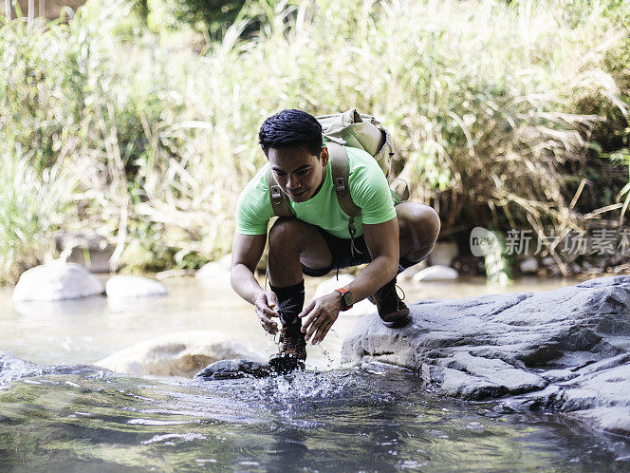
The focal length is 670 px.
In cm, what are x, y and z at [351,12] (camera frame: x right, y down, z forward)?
(41, -249, 749)

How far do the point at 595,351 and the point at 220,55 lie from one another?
20.8ft

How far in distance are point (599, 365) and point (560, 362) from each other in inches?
6.9

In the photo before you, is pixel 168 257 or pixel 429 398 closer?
pixel 429 398

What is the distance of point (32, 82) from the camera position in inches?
316

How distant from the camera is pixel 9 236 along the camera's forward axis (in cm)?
656

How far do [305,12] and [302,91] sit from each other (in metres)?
1.87

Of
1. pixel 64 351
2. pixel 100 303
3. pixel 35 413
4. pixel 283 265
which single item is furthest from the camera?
pixel 100 303

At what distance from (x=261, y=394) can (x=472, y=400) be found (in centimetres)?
79

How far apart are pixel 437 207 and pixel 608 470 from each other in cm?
558

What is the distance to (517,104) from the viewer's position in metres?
6.82

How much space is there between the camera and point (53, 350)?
4.00m

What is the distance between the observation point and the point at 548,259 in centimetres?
727

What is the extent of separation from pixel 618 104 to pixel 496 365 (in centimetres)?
484

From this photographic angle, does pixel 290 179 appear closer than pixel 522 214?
Yes

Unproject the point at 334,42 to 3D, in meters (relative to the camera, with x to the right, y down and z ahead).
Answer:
(0.21, -2.15, 7.43)

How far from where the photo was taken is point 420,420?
220cm

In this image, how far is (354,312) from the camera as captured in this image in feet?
17.2

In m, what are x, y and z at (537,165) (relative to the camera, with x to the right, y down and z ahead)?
(2.23, -0.71, 6.77)

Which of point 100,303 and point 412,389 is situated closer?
point 412,389

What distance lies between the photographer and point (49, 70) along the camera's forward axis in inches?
316

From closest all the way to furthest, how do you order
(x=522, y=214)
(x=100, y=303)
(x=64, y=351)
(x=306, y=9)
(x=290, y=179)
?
(x=290, y=179), (x=64, y=351), (x=100, y=303), (x=522, y=214), (x=306, y=9)

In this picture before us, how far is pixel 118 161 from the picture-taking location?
808 centimetres
